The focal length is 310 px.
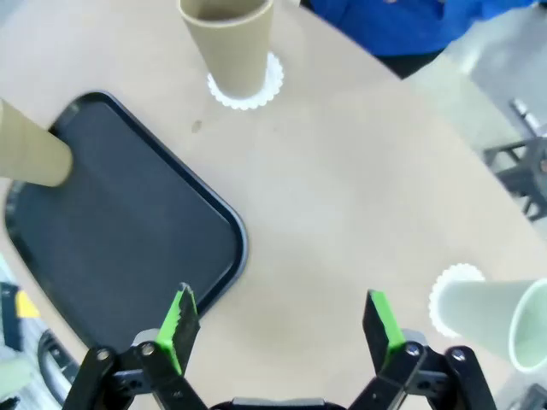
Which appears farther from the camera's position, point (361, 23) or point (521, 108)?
point (521, 108)

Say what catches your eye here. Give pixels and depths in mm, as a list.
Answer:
- mint cup (504, 312): 212 mm

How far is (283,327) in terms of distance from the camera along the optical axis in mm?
348

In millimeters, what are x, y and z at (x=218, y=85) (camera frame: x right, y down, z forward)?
(-70, -159, 351)

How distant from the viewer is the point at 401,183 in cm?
36.5

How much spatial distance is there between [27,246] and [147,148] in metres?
0.240

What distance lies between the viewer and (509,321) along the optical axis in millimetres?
200

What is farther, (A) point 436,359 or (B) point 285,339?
(B) point 285,339

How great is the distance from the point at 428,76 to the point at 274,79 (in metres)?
1.338

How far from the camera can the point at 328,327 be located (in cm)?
34.8

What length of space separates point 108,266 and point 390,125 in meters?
0.401

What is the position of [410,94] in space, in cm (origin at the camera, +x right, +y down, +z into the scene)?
(18.6, -16.8, 37.7)

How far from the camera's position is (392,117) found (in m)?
0.373

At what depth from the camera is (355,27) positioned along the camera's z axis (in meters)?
0.491

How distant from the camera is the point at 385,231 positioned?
0.359m

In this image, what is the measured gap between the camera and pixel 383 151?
36.8cm

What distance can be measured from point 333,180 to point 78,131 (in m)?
0.355
